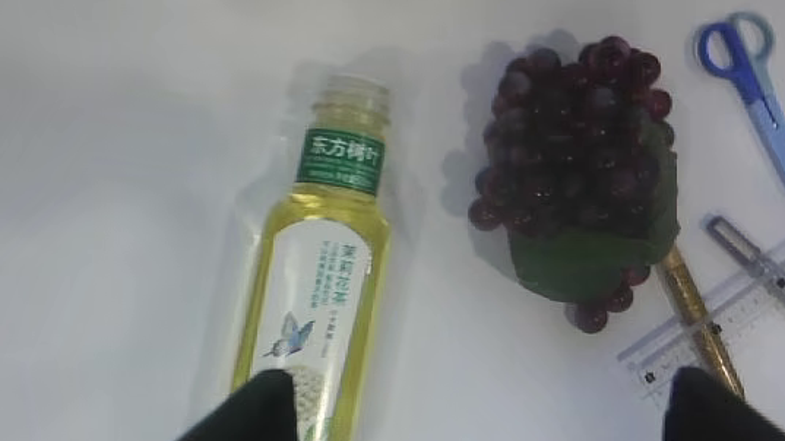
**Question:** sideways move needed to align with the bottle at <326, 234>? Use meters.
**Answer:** 0.068 to the left

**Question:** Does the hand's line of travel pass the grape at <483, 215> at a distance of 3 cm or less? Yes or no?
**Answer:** No.

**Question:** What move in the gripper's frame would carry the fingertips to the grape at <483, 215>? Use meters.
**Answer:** 0.004 to the right, 0.054 down, 0.249 forward

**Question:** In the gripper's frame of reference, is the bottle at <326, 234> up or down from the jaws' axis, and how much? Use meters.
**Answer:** 0.048 down

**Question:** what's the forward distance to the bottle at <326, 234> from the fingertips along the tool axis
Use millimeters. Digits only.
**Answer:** 205

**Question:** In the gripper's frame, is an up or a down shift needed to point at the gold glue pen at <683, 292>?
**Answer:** down

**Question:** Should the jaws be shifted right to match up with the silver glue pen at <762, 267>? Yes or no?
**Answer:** Yes.

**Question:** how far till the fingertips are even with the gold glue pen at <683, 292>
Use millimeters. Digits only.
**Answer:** 278

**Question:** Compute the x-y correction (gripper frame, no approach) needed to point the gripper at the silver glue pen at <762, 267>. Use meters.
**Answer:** 0.171 to the right, 0.104 down

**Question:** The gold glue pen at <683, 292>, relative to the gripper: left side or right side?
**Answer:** right

